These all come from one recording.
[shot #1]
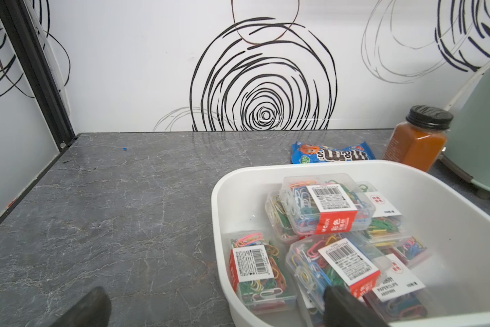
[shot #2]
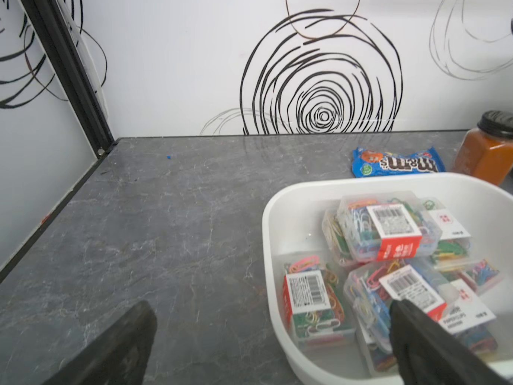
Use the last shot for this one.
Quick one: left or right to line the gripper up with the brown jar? right
